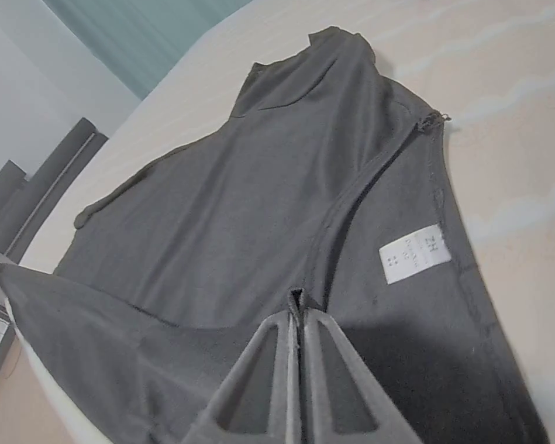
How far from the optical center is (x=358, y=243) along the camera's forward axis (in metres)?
0.160

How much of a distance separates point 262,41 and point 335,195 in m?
0.490

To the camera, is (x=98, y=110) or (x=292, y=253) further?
(x=98, y=110)

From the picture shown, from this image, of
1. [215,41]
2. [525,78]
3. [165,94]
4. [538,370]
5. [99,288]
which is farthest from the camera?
[215,41]

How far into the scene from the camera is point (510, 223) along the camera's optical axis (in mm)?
115

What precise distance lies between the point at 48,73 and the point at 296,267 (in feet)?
8.908

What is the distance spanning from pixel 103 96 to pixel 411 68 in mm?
2816

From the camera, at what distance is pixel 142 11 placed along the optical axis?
172.5cm

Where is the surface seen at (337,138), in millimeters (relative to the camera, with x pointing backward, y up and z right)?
(-201, 57, 42)

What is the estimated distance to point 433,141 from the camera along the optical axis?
157mm

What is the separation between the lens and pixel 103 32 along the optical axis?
197.7 cm

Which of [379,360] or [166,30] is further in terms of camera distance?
[166,30]

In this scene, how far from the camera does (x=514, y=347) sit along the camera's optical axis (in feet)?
0.306

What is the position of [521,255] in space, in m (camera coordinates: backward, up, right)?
(-0.106, -0.018, 0.101)

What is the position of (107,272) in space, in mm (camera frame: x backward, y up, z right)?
(-326, -63, -193)

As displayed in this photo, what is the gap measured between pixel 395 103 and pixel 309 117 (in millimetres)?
78

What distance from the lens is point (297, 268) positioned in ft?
0.561

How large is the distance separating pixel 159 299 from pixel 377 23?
1.157 ft

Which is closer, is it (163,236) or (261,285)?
(261,285)

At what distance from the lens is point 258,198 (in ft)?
0.751

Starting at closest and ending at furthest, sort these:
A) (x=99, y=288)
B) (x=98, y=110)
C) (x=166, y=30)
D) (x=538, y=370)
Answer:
(x=538, y=370) → (x=99, y=288) → (x=166, y=30) → (x=98, y=110)

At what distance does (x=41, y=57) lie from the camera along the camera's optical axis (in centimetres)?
177.9

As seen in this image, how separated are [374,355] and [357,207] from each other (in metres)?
0.081
